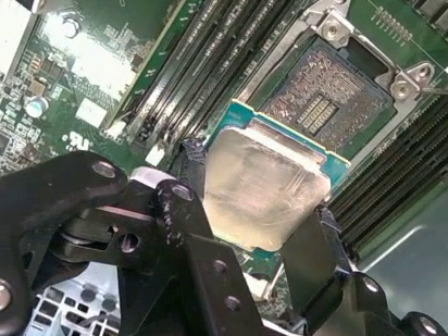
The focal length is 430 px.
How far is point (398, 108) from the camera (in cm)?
21.6
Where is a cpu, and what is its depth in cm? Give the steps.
Position in the image: (269, 181)
Edge pixels: (206, 155), (309, 212)
Size in the image = √((309 - 206)² + (212 - 155)²) = 118 px
Real size ≈ 4.1 cm
Depth = focal length × real size / size in the image = 430 × 4.1 / 118 = 14.9 cm
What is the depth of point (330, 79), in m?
0.21
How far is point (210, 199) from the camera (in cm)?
14.9
